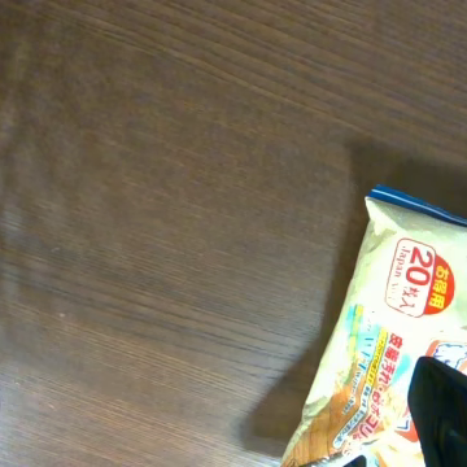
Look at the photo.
Along where the gripper points, the separation between its tips and the yellow wipes pack at x=465, y=350 is 103 millimetres.
Compared with the jaws, the yellow wipes pack at x=465, y=350 is off to the right.
